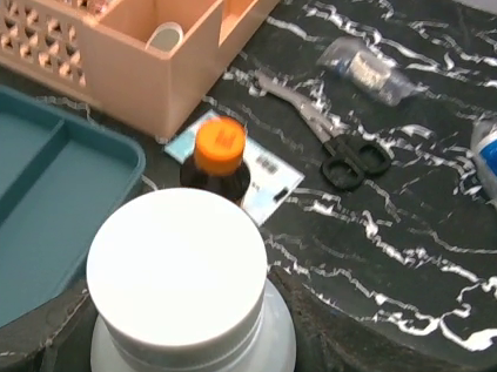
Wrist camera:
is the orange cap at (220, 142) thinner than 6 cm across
Yep
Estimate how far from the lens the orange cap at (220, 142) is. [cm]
26.0 cm, roughly.
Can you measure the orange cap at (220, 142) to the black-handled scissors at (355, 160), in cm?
It's about 16.9 cm.
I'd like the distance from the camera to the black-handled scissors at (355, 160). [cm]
Roughly 38.1 cm from the viewpoint.
